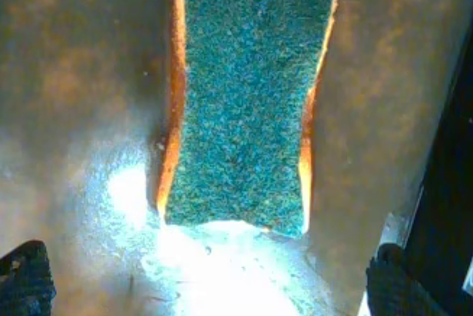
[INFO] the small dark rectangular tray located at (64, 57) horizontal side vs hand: Left.
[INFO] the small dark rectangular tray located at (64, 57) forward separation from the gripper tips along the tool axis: 9.3 centimeters.
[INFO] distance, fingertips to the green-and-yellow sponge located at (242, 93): 6.5 centimeters.
